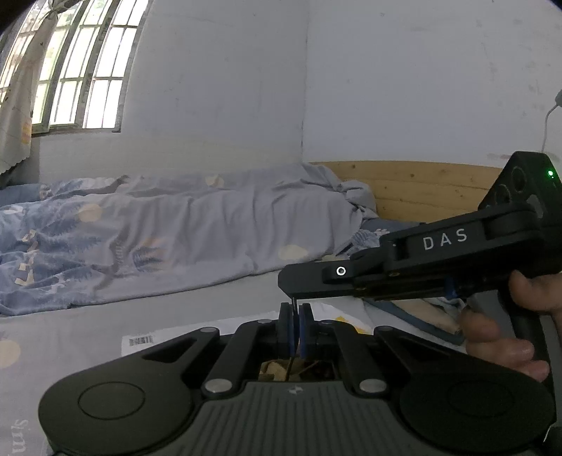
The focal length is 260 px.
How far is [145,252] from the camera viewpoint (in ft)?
2.144

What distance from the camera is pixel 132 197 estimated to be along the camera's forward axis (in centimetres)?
75.1

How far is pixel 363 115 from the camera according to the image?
1.315m

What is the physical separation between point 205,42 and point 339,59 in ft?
2.775

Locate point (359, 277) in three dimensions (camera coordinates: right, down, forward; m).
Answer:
(0.028, 0.014, 0.112)

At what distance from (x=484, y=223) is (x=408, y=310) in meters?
0.402

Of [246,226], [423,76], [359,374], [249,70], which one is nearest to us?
[359,374]

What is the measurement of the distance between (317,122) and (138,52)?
120.5 centimetres

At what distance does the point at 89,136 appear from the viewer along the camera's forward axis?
881 millimetres

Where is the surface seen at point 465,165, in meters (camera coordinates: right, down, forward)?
(0.728, -0.343, 0.908)

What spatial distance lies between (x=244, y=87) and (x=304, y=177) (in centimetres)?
69.4

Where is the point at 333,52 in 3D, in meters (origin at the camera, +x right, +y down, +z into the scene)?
(0.258, -1.293, 1.389)

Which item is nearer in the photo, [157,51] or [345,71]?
[157,51]

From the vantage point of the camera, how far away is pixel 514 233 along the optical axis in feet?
0.287

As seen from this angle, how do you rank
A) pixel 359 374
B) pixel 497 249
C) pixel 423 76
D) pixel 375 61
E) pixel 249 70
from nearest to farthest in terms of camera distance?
pixel 359 374 < pixel 497 249 < pixel 423 76 < pixel 375 61 < pixel 249 70

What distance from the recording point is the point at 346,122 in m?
1.408

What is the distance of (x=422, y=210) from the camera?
1.089 metres

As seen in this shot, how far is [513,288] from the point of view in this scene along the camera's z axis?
0.107 meters

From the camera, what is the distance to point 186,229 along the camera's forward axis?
30.50 inches

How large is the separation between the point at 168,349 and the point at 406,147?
4.387 ft

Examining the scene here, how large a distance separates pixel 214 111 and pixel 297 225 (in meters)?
0.873

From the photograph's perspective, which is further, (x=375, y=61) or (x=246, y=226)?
(x=375, y=61)
